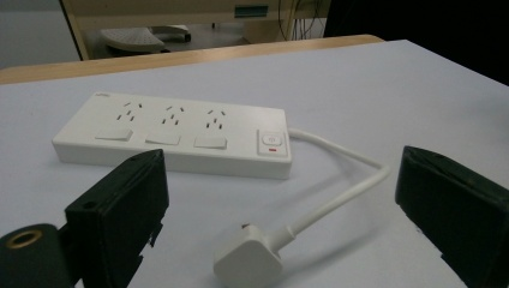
Question: What is the true length of the white power strip @ 225,139, not its size in pixels in cm? Roughly is fine. Answer in JSON.
Answer: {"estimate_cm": 21}

Question: What's the range from the camera to the plug @ 247,267 in cm? Roughly is fine. Answer in JSON.
Answer: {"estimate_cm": 16}

Question: Guess how far the white power strip @ 225,139 is from the lens. Answer in cm. Roughly is fine. Answer in JSON.
Answer: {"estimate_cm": 25}

